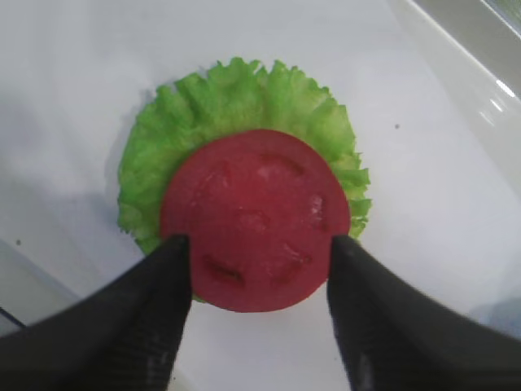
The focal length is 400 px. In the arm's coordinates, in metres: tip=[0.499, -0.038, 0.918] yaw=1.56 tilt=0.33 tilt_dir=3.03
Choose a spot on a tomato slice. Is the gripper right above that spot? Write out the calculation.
Tomato slice: pixel (254, 218)
Spot straight below the gripper: (257, 234)
Gap right in the image ~ -0.002 m
Gap up in the image ~ 0.007 m
Image right, in the arm's axes = (cos(yaw), sin(yaw)) = (cos(1.56), sin(1.56)) = (0.011, 1.000)
Image up, in the arm's axes = (-sin(yaw), cos(yaw)) = (-1.000, 0.011)
Move = gap right * image right + gap up * image up = -0.002 * (0.011, 1.000) + 0.007 * (-1.000, 0.011) = (-0.007, -0.002) m
Goal = tip + move = (0.499, -0.038) + (-0.007, -0.002) = (0.492, -0.040) m
Distance to move = sqrt((-0.007)**2 + (-0.002)**2) = 0.007 m
Lined up (within 0.02 m)? 0.007 < 0.02, so yes
